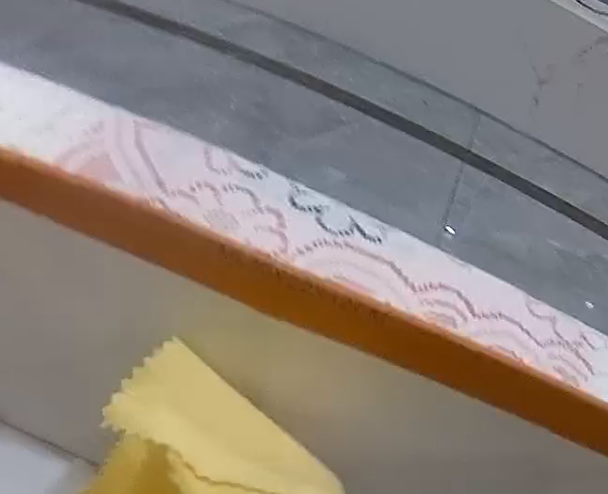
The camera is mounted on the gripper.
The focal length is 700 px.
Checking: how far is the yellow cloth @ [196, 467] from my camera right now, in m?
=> 0.125
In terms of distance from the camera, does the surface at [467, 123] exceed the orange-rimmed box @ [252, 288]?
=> Yes
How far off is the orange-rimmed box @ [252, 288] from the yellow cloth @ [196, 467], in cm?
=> 4.5
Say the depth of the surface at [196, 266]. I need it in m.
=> 0.157
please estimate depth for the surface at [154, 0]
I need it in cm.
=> 143.5
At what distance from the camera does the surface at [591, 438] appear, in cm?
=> 15.4
